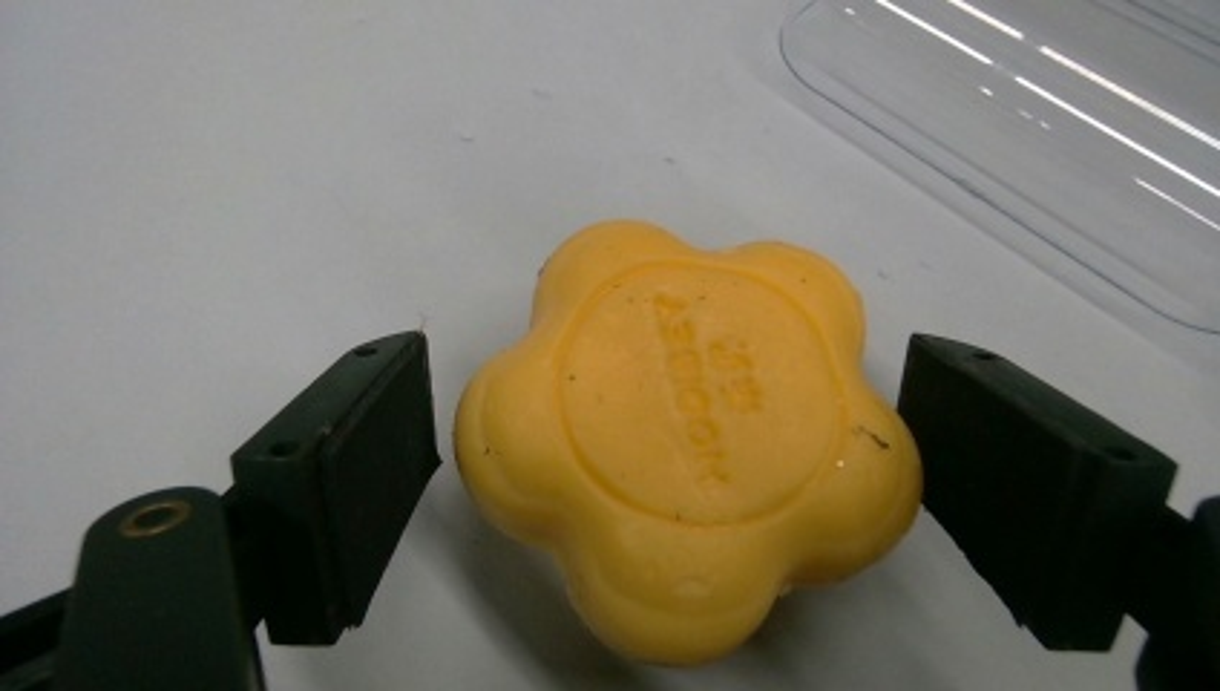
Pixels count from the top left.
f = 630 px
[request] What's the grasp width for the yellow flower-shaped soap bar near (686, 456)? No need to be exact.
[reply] Best guess: 6 cm.
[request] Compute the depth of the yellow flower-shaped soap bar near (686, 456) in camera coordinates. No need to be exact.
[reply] Roughly 8 cm from the viewpoint.
